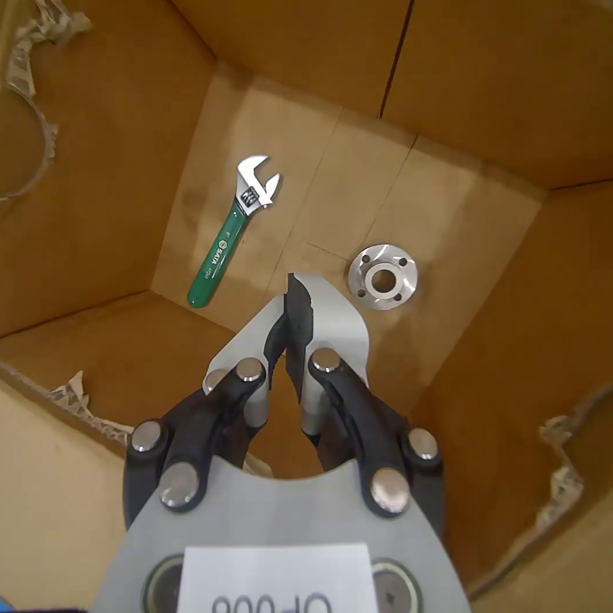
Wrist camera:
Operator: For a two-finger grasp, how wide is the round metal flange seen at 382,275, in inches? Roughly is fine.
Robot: 2 in
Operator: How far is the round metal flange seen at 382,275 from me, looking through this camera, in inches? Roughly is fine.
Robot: 9 in
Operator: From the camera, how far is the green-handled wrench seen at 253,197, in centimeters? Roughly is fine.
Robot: 24 cm
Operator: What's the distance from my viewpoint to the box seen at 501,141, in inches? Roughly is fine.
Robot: 6 in
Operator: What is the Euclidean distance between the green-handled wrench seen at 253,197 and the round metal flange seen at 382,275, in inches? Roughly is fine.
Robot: 5 in
